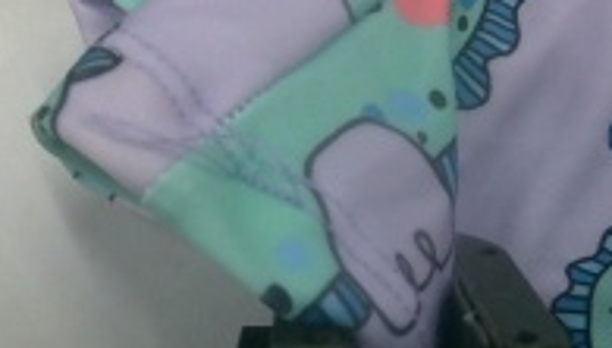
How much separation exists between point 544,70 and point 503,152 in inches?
0.51

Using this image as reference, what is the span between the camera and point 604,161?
91mm

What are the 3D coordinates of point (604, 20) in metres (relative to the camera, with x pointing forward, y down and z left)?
(0.098, -0.022, -0.043)

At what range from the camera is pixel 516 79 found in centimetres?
9.6

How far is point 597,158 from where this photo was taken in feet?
0.299

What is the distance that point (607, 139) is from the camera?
9.2 cm

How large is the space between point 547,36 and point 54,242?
0.277ft

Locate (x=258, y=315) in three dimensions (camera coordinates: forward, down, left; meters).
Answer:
(0.104, 0.022, 0.007)

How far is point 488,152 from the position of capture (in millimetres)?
95

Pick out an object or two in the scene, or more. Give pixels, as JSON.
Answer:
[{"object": "cloth", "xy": [324, 142]}]

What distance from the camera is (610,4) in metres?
0.101

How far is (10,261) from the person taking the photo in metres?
0.114

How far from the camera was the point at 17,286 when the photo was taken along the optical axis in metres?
0.112

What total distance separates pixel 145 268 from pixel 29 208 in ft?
0.075
